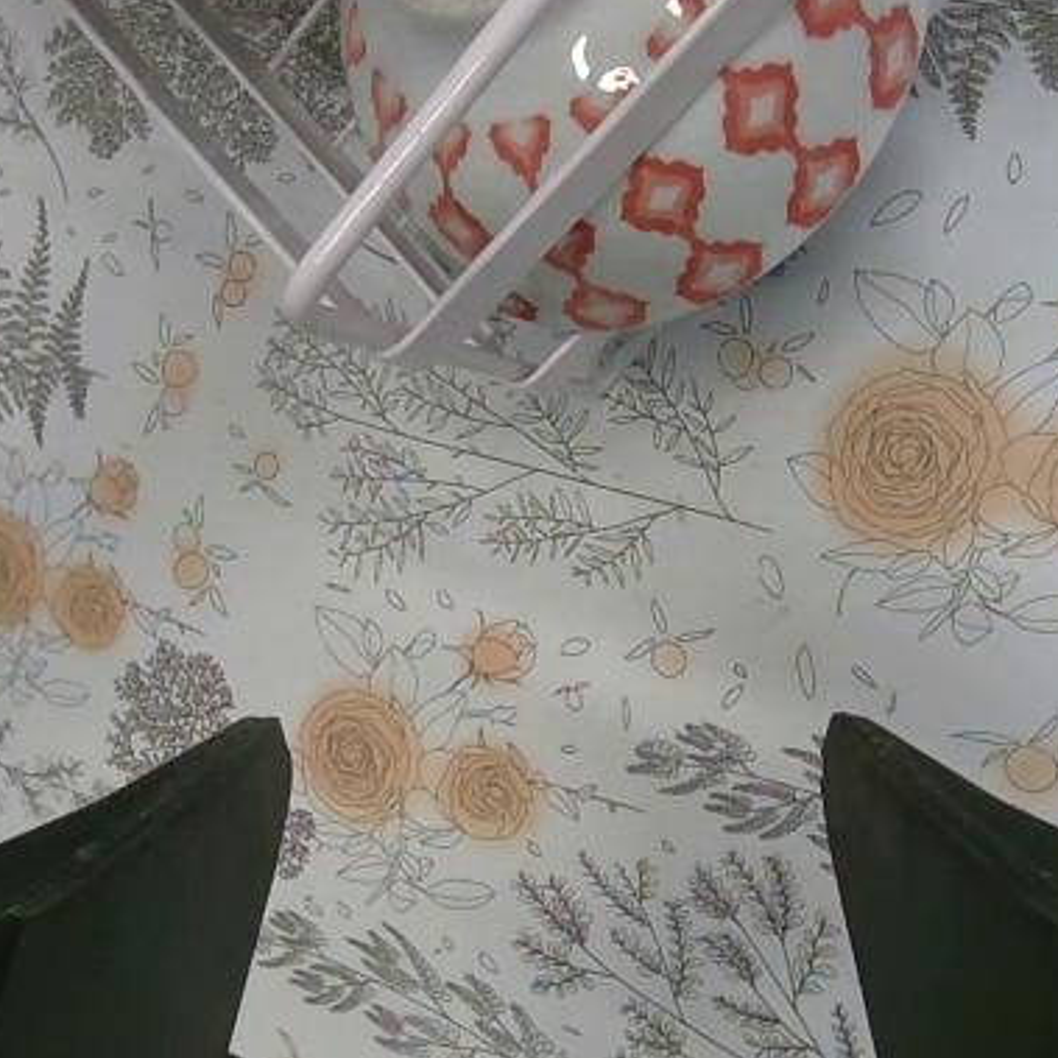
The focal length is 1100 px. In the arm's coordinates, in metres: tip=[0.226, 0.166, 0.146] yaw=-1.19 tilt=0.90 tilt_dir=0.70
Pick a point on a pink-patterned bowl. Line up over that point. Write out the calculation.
Pink-patterned bowl: at (769, 154)
Spot straight below the gripper: (756, 660)
Gap right in the picture ≈ 0.019 m
Gap up in the picture ≈ 0.094 m
Picture right, in the arm's axes = (cos(yaw), sin(yaw)) = (cos(-1.19), sin(-1.19)) = (0.372, -0.928)
Picture up, in the arm's axes = (-sin(yaw), cos(yaw)) = (0.928, 0.372)
Move = gap right × picture right + gap up × picture up = 0.019 × (0.372, -0.928) + 0.094 × (0.928, 0.372) = (0.094, 0.017) m
New position = tip + move = (0.226, 0.166) + (0.094, 0.017) = (0.320, 0.183) m
Distance to move = √(0.094² + 0.017²) = 0.096 m
Lined up before the move (within 0.02 m)? 0.096 ≥ 0.02, so no
